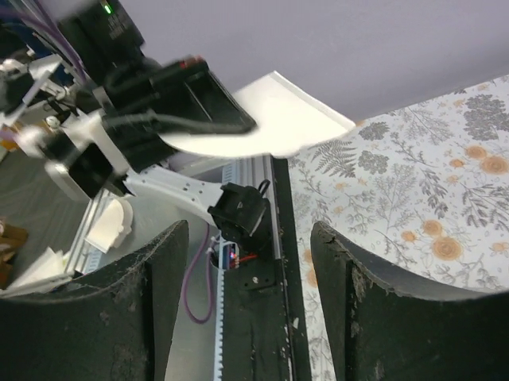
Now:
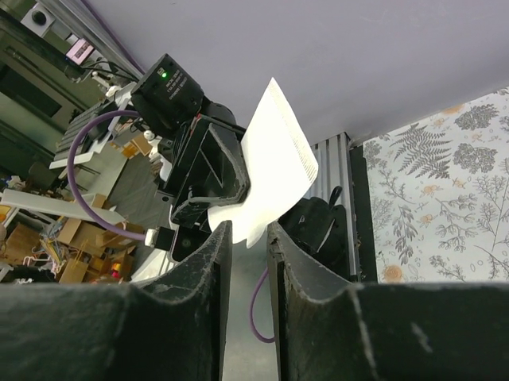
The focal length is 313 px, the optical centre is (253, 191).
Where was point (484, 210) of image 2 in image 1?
[380, 203]
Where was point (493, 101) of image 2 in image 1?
[385, 119]
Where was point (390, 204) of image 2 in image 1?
[309, 198]
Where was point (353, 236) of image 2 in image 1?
[277, 225]
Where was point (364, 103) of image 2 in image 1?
hidden
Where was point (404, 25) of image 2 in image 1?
[325, 47]
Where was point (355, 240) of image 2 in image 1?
[279, 230]
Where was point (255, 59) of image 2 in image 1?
[193, 55]
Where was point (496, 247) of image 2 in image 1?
[389, 230]
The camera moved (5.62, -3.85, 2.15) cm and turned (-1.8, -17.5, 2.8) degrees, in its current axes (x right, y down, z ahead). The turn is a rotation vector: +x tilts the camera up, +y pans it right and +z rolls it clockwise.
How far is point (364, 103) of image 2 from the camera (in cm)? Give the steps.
Match in image 1: hidden, so can't triangulate
Depth by eye ≈ 67.3 cm
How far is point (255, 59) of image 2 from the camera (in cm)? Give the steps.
Match in image 1: (193, 55)
Lens distortion: small
Corrected for the turn = (193, 55) rotated by (1.8, 17.5, -2.8) degrees = (282, 46)
Disparity in x = 282 - 255 = 27 px
Pixels from centre = 282 - 253 = 29 px
Depth = (focal length · move right - pixels from centre · move ahead) / disparity = (313 · 5.62 - 29 · 2.15) / 27 = (1759.06 - 62.35) / 27 = 1696.71 / 27 = 62.8 cm
